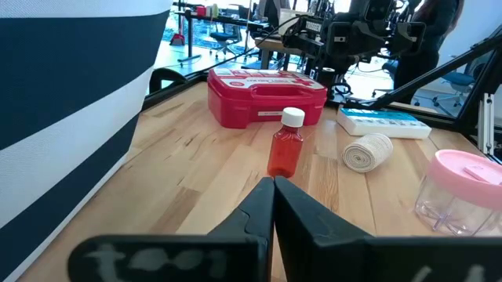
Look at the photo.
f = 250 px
Seen in the photo, is the white roll positioned left or right of the small orange-red vial?
right
Would you say the white roll is narrower than 2.1 centimeters?
no
